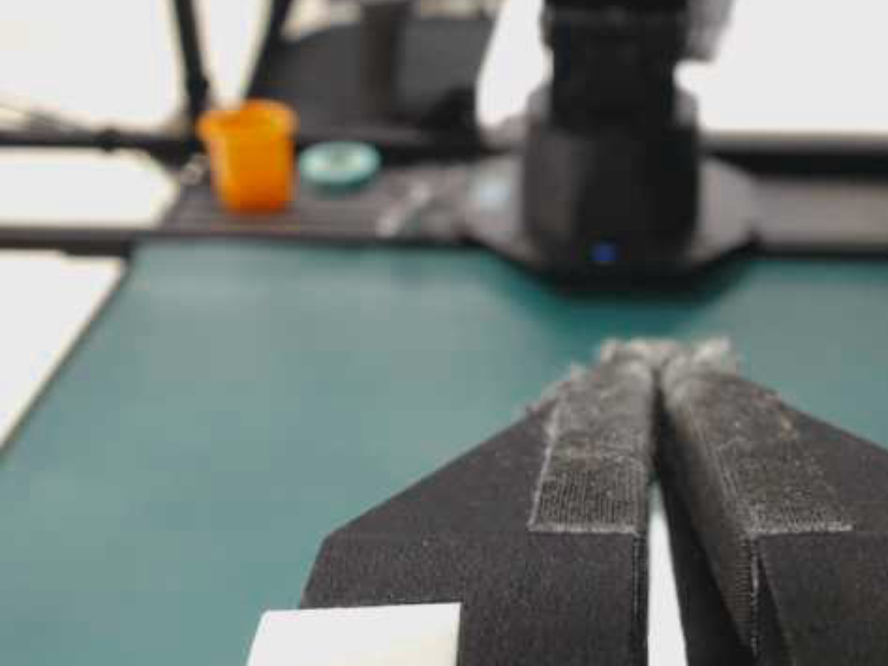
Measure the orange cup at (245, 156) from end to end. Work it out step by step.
Actual span ≈ 7.5 cm
Endpoints: (245, 104), (245, 212)
Apparent span = 212 - 104 = 108 px
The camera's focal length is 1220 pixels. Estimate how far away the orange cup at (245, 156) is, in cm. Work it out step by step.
Distance from the camera = focal length · actual span / apparent span = 1220 · 7.5 / 108 = 84.7 cm
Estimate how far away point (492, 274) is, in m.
0.79
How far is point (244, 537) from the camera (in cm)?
56.3
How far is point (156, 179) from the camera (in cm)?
91.5
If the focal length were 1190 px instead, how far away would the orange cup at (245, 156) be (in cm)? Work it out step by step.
Distance from the camera = focal length · actual span / apparent span = 1190 · 7.5 / 108 = 82.6 cm
